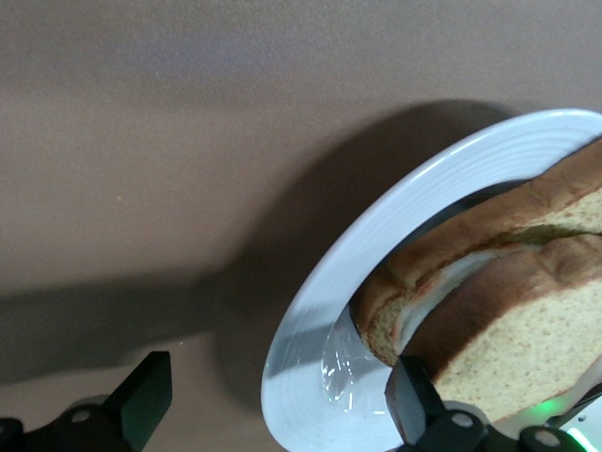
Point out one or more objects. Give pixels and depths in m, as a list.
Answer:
- plate (325, 344): 0.161 m

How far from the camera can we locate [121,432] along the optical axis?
4.45 inches

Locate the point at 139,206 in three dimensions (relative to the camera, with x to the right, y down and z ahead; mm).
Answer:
(-54, -7, 130)

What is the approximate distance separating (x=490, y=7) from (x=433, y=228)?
89 millimetres

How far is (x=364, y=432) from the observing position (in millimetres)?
219

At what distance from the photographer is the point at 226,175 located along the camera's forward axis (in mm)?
137

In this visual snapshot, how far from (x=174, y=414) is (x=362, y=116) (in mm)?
171

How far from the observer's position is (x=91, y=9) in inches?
3.87

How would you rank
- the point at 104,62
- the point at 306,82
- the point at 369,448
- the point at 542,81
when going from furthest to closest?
1. the point at 369,448
2. the point at 542,81
3. the point at 306,82
4. the point at 104,62

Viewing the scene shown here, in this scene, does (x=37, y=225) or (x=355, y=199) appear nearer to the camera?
(x=37, y=225)

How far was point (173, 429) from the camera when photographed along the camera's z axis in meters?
0.20

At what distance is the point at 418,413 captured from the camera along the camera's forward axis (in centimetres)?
11.6

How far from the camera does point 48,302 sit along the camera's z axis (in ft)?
0.44

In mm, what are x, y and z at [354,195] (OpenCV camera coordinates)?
(23, -13, 166)

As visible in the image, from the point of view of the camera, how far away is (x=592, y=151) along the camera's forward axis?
148mm

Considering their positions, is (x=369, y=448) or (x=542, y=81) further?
(x=369, y=448)

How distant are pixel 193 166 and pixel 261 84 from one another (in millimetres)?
35

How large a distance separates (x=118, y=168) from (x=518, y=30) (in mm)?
163
